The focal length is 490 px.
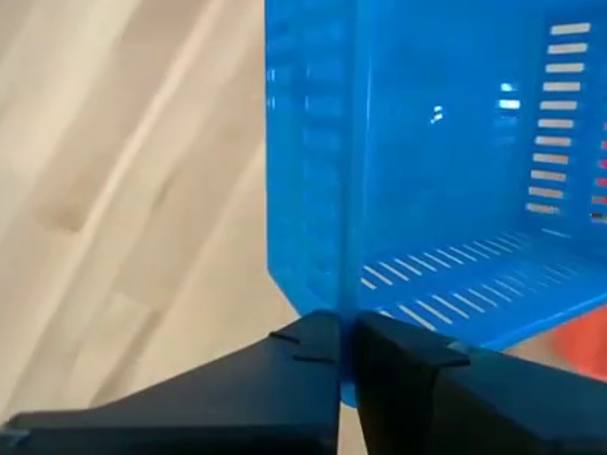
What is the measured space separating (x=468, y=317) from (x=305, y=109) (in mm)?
93

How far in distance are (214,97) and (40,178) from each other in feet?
0.512

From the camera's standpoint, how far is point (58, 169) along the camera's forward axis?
1.307 feet

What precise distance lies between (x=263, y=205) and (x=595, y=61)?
0.904 ft

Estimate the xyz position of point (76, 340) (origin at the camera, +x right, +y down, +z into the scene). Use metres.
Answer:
(-0.186, 0.093, 0.397)

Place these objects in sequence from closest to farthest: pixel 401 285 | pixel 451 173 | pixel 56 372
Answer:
pixel 401 285 → pixel 451 173 → pixel 56 372

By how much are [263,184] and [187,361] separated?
0.166 metres

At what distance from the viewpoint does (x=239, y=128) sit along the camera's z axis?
16.86 inches

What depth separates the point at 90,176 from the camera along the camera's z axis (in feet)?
1.323

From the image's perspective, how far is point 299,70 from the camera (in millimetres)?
130

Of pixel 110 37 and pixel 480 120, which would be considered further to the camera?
pixel 110 37

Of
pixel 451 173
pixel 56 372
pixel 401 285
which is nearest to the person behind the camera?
pixel 401 285

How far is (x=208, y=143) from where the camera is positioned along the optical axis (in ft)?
1.387

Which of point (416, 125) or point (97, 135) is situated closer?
point (416, 125)

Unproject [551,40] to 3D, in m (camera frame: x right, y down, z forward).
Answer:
(0.115, -0.087, 0.230)

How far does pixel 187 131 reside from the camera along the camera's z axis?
420 millimetres

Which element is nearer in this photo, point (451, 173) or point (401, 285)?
point (401, 285)

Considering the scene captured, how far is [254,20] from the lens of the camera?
43.3cm

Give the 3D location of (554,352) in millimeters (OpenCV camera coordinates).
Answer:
(227, 114, 438)

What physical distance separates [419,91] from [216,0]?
0.286 metres

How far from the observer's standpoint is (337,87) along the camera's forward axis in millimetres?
110

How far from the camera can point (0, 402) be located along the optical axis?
383mm

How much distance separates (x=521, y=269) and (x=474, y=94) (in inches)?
3.14
